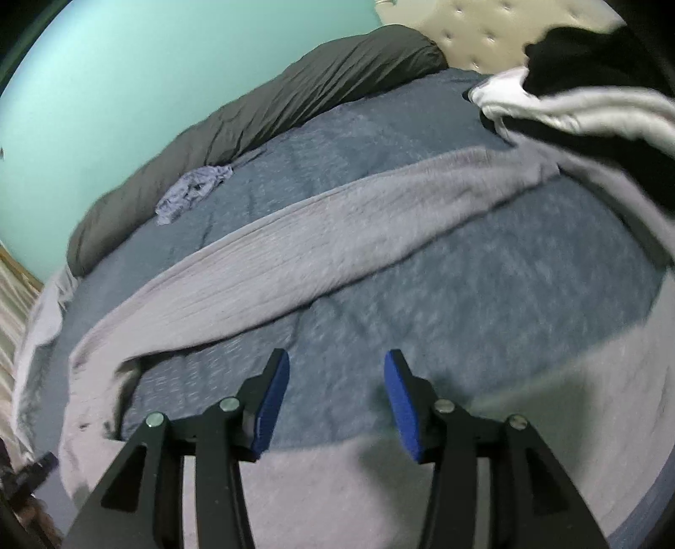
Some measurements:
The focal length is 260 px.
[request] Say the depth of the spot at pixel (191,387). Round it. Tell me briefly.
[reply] About 23 cm from the camera.
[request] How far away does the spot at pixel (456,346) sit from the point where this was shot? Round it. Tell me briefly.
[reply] Around 17 cm.
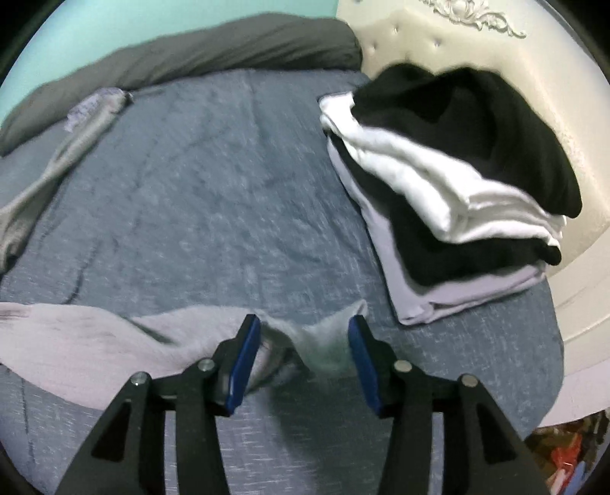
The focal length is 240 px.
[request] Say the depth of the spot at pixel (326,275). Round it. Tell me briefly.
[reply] About 26 cm from the camera.
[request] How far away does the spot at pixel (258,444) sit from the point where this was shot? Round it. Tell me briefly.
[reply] Around 16 cm.
